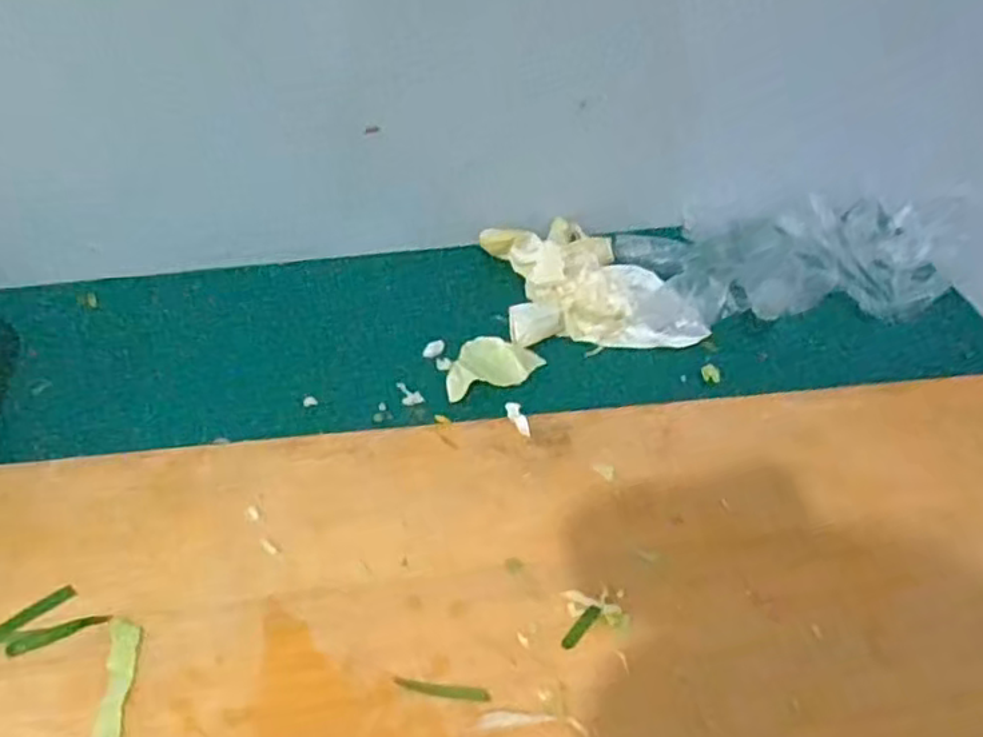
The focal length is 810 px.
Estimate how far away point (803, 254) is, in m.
0.562
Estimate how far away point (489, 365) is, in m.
0.492
